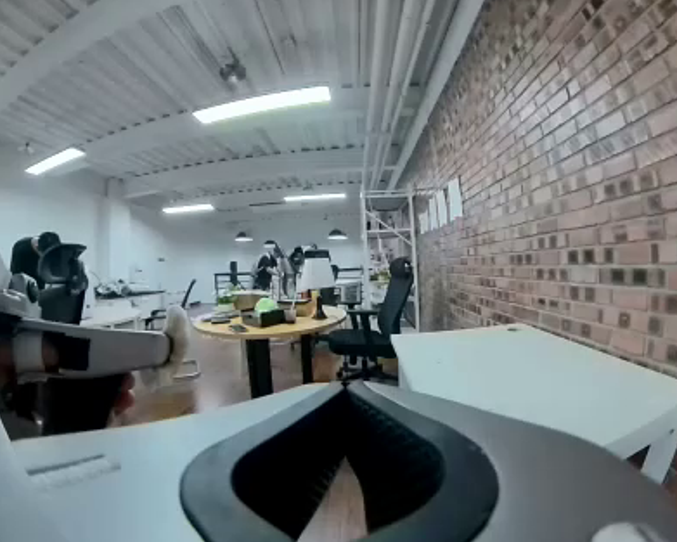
Question: Depth to the surface at (386, 248), please. (in feet) No need to be exact. Leave out the unit.
Answer: 12

Question: what is distance of the surface at (324, 33) to the camera
(in feet) No need to be exact. Leave out the unit.
Answer: 6

Question: Check which of the surface at (245, 163) and the surface at (411, 177) is farther from the camera.
Answer: surface at (245, 163)

Question: the camera and the surface at (452, 161) less than 3.1 feet apart?
Answer: no

